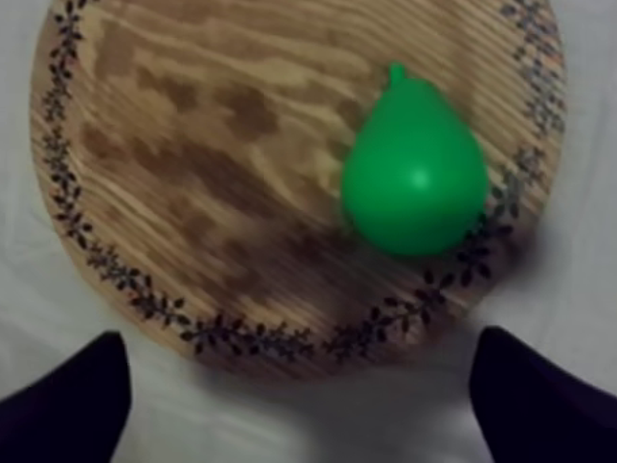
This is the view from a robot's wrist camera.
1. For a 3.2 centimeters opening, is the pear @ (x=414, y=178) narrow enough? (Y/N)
N
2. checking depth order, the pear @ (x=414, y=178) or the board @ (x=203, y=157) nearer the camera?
The pear
